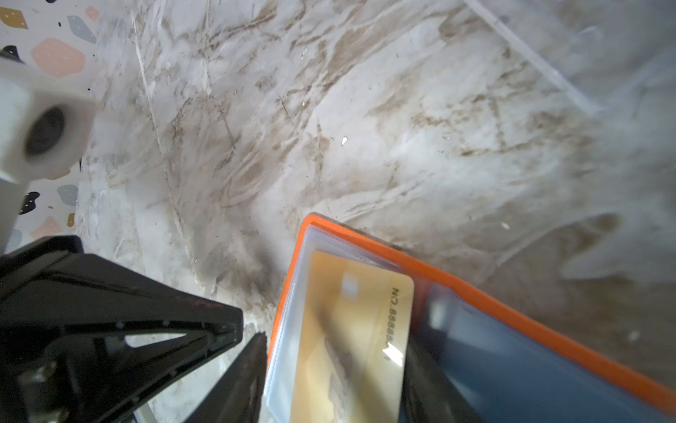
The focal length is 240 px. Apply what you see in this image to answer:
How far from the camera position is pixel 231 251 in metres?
0.167

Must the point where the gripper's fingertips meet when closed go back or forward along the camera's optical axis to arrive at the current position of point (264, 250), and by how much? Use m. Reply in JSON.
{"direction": "forward", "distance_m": 0.055}

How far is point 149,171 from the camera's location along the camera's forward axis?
249mm

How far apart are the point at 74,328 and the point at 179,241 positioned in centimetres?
13.0

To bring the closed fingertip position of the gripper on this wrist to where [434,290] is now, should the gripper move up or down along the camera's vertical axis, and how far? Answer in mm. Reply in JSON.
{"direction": "up", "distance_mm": 22}

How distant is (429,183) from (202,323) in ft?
0.381

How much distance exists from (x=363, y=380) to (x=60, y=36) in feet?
2.118

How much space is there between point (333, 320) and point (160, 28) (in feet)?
1.059

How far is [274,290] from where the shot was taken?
0.143 metres

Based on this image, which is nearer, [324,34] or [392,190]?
[392,190]

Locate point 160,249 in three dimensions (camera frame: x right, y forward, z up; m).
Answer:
(-0.168, 0.228, -0.035)

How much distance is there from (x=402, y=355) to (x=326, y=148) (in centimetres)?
9.4

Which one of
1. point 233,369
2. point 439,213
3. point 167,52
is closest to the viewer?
point 233,369

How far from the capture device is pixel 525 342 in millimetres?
74

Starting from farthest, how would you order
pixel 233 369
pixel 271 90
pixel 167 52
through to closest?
pixel 167 52 > pixel 271 90 > pixel 233 369

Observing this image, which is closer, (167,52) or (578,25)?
(578,25)

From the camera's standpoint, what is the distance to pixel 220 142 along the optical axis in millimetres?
180

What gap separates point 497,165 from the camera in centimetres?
8.5

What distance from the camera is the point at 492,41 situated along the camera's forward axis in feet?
0.286

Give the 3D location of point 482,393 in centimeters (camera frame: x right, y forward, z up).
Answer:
(4.8, 7.7, -5.6)

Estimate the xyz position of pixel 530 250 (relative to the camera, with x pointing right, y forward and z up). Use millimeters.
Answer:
(66, 79, -13)

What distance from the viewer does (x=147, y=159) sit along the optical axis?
0.829 ft

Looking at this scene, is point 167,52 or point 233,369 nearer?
point 233,369

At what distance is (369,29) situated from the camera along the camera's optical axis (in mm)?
115

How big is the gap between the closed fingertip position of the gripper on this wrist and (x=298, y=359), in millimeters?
29

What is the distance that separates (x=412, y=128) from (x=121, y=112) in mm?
376

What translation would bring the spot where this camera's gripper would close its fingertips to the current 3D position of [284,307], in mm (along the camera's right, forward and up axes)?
(-26, 34, 1)
